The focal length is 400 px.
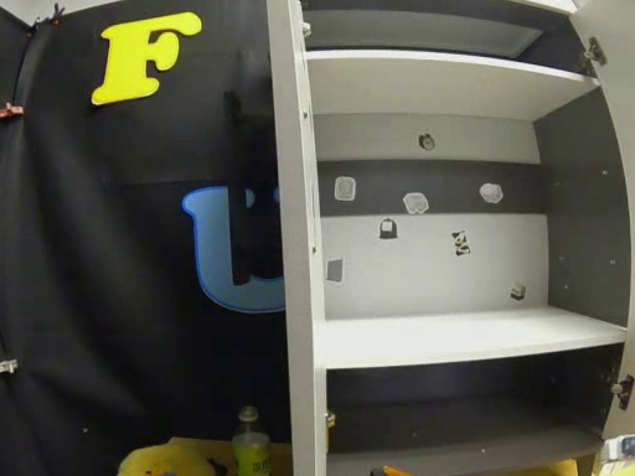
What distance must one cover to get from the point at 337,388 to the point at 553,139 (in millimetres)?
718

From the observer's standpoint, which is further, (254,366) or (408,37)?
(254,366)

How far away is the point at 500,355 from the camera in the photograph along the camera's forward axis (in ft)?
1.496

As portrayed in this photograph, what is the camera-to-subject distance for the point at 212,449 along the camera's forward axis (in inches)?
29.04

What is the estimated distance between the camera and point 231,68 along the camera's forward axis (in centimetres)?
90.0

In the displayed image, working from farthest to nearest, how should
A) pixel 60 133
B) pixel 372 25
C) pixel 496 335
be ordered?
1. pixel 60 133
2. pixel 372 25
3. pixel 496 335

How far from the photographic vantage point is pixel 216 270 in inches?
33.77

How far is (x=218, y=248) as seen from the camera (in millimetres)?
863

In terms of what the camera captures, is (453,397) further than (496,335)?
Yes

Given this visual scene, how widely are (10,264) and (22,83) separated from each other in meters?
0.601

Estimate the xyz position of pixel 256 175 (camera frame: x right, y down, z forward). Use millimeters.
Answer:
(-135, -163, 883)

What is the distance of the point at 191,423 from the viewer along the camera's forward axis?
812mm

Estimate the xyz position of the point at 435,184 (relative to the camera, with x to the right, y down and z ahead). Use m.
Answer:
(0.233, -0.124, 0.751)

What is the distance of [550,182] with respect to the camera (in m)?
0.718

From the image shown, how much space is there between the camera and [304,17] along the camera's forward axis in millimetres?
636

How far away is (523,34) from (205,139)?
0.763 m

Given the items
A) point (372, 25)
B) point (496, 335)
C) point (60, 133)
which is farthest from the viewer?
point (60, 133)

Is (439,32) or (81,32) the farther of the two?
(81,32)

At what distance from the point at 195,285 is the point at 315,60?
594 millimetres

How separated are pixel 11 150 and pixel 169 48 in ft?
1.663

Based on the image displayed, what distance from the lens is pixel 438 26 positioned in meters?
0.654

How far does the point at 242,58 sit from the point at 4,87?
661mm

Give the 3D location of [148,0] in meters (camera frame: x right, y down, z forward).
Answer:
(-0.462, -0.838, 0.910)
